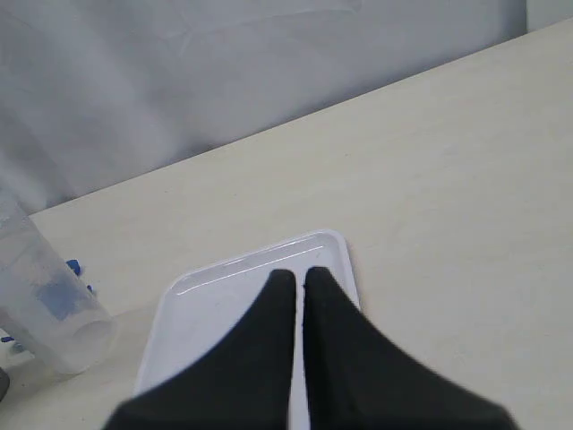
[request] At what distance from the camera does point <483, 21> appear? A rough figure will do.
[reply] Roughly 65 cm from the viewpoint.
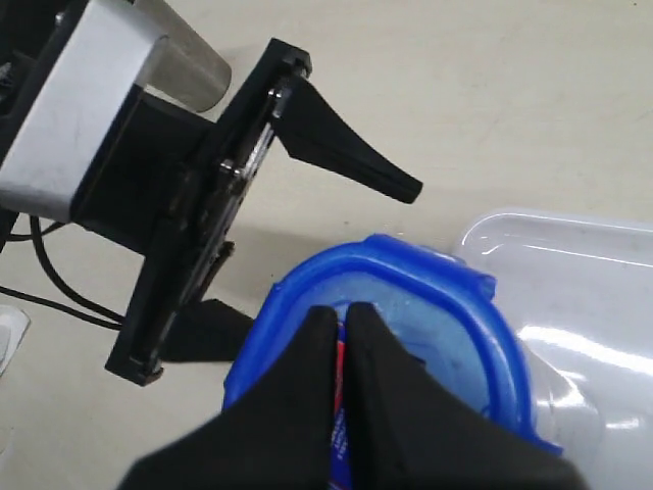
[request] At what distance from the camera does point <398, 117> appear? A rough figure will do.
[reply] Roughly 38 cm from the viewpoint.
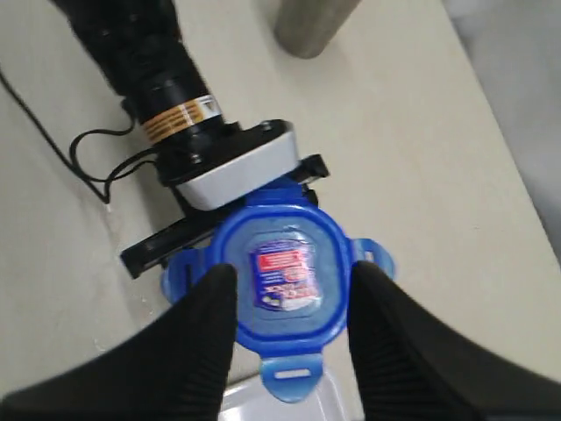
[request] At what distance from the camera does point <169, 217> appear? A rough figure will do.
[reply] Roughly 41 cm from the viewpoint.
